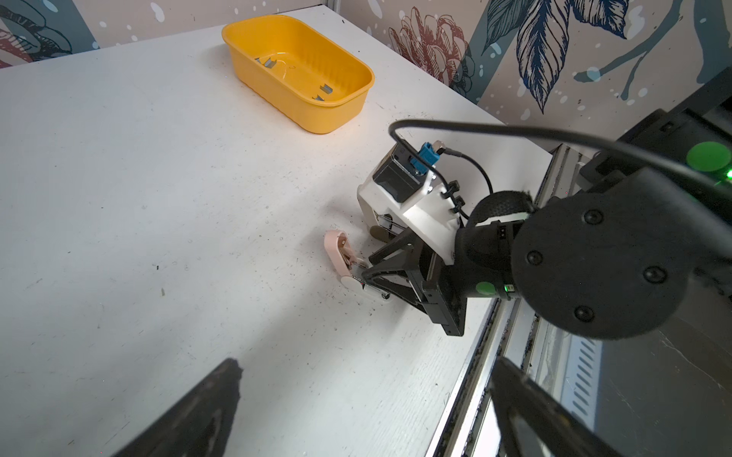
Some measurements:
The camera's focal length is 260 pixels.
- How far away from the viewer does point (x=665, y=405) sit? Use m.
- Estimated at 0.31 metres.
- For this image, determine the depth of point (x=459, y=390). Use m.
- Maybe 0.28 metres.
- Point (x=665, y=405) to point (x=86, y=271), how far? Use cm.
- Somewhere around 66 centimetres.
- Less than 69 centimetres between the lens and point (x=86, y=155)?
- yes
